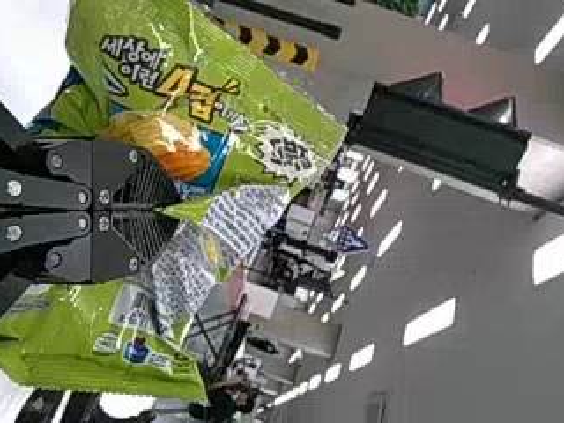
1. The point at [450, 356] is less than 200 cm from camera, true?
no
